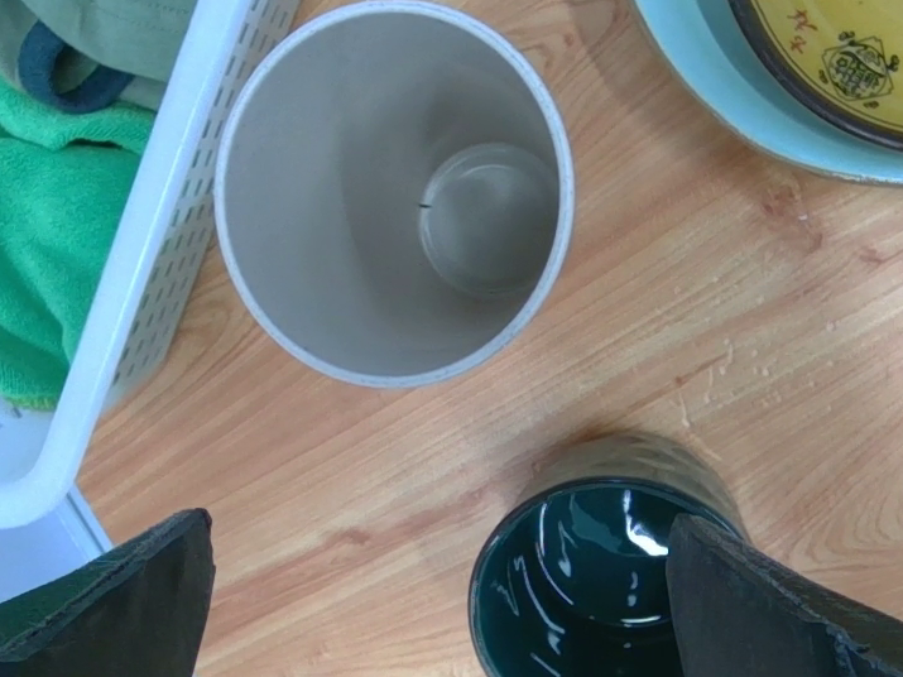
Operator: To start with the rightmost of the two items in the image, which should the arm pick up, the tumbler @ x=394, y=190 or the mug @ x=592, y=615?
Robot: the mug
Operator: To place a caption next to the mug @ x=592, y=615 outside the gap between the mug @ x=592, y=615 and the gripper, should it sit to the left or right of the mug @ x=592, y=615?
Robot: right
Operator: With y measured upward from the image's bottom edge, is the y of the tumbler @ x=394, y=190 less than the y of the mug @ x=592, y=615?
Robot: no
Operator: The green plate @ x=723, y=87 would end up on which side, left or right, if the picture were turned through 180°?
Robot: left
